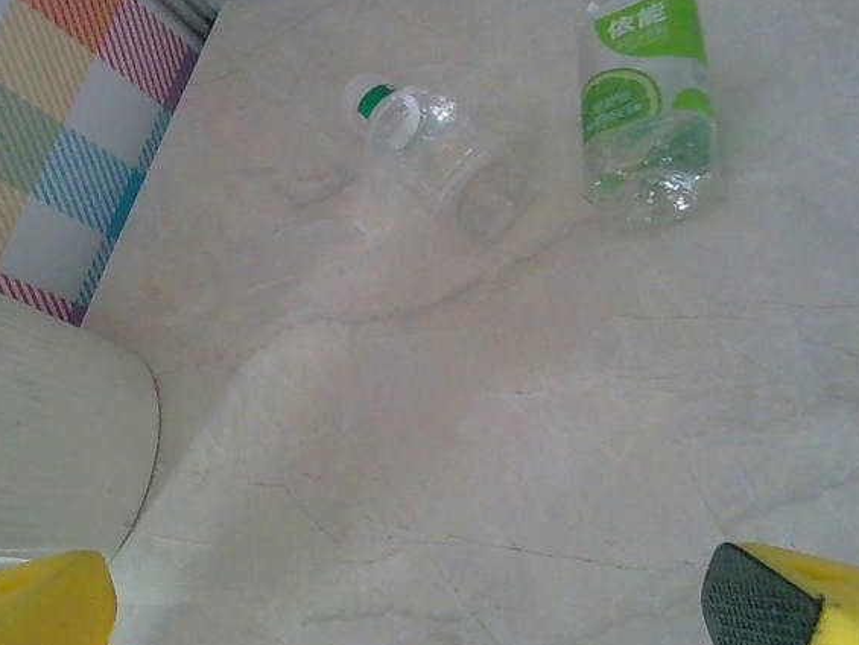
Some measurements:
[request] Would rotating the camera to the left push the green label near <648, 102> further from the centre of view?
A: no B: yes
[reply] B
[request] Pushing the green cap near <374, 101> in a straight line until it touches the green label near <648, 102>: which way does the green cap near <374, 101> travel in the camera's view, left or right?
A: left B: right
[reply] B
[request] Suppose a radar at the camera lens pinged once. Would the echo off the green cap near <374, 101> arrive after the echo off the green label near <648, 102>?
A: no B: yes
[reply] B
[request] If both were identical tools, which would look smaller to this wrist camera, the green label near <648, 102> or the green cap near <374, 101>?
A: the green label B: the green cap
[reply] B
